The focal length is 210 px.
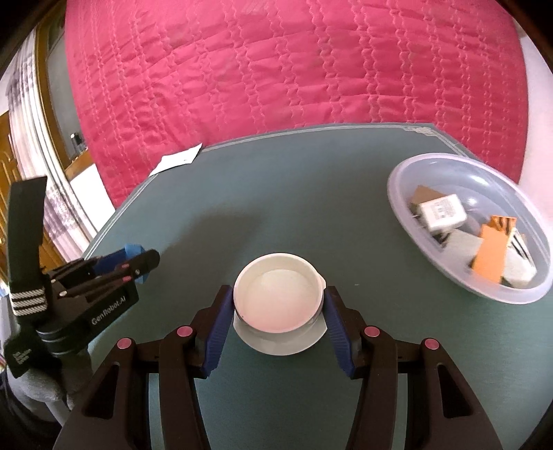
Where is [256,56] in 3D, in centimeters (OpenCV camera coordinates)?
(-4.9, -42.3, 37.4)

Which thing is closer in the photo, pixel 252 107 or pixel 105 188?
pixel 252 107

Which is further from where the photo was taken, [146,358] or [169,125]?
[169,125]

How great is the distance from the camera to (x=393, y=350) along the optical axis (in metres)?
0.061

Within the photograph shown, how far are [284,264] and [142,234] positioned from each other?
260 millimetres

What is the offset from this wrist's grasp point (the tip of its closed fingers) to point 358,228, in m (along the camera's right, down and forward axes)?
(0.078, -0.042, 0.067)

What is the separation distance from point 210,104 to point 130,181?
0.436 meters

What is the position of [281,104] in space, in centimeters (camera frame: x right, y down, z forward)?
(1.2, -31.7, 45.2)

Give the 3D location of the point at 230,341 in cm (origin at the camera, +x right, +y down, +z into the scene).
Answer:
(-3.4, 7.9, 14.0)

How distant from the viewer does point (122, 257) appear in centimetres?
17.4

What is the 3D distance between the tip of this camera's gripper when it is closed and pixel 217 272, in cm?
8.6

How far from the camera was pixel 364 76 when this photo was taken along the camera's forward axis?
36.8 centimetres

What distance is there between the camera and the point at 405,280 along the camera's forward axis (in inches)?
5.66

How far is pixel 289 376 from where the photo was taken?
11.4cm

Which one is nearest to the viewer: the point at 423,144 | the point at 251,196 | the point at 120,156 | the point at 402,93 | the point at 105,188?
the point at 251,196

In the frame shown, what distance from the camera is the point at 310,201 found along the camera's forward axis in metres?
0.244

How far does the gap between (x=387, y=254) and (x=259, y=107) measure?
1.531ft

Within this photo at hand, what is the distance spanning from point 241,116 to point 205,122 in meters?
0.106

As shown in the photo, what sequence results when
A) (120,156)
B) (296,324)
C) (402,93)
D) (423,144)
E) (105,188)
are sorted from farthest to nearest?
(105,188) > (120,156) > (402,93) > (423,144) > (296,324)

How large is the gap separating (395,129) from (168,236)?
493 mm

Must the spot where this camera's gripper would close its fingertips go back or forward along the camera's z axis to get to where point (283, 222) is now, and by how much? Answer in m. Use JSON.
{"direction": "forward", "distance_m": 0.098}

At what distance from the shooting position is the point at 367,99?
40.7 centimetres

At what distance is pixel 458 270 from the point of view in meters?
0.102

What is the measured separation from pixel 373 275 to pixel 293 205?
12.4 cm

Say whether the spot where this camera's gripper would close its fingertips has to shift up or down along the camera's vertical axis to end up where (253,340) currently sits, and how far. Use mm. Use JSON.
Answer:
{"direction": "down", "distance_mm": 24}

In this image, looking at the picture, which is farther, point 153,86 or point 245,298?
point 153,86

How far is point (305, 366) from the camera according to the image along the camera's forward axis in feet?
0.386
